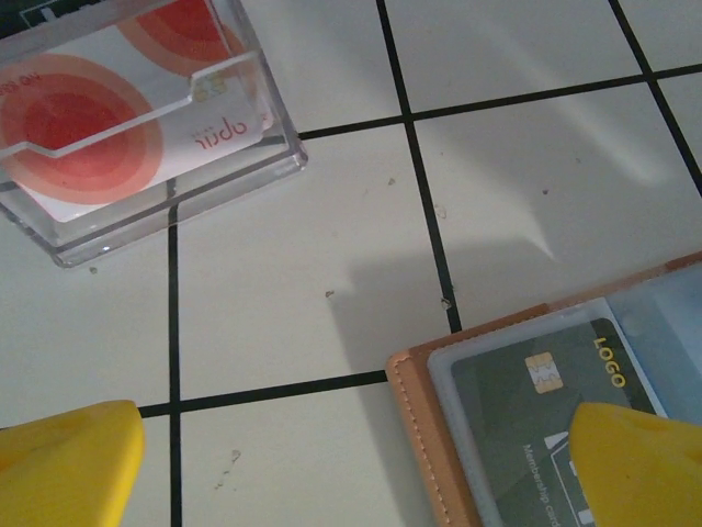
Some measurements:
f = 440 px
If the picture were mirrored vertically, on which side of the red-and-white card at (110,126) would the dark card at (516,412) show up, right or left?
Answer:
right
Would it be wrong to deny that the dark card at (516,412) is to the right of the red-and-white card at (110,126), from the camera's perspective?
Answer:
yes
A caption banner slides in from one edge of the photo. From which edge, bottom or top, must it come to cover the red-and-white card at (110,126) before the dark card at (516,412)?
Answer:
top
